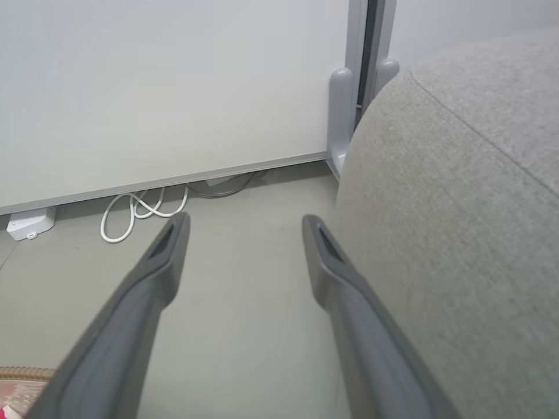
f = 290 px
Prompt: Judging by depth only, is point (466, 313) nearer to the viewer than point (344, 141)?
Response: yep

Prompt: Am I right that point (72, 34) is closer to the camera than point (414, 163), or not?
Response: nope

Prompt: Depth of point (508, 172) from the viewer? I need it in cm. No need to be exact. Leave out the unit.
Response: 14

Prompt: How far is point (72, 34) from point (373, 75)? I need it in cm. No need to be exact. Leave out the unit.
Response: 49

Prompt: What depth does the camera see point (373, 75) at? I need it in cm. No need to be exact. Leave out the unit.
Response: 52

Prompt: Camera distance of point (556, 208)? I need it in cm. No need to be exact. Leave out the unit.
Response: 12

